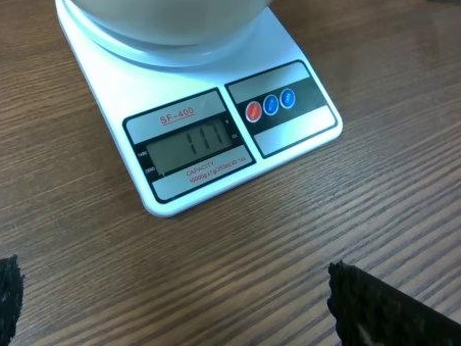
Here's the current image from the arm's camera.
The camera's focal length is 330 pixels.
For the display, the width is 1.9 cm.
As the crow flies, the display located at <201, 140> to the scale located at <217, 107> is 2.6 cm.
